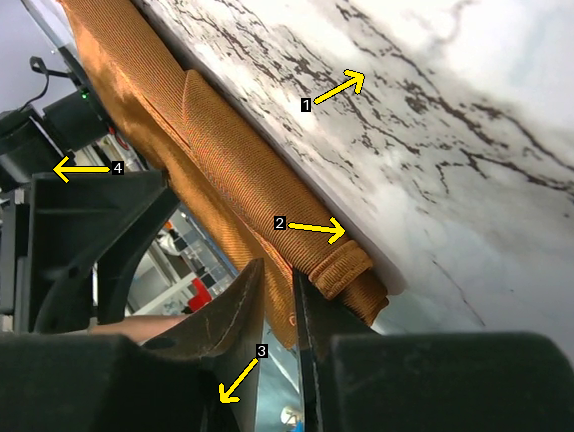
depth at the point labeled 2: 10.3cm
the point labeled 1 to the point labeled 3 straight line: 5.7cm
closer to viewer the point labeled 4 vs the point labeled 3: The point labeled 3
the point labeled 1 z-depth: 6.2cm
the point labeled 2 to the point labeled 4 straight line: 47.8cm
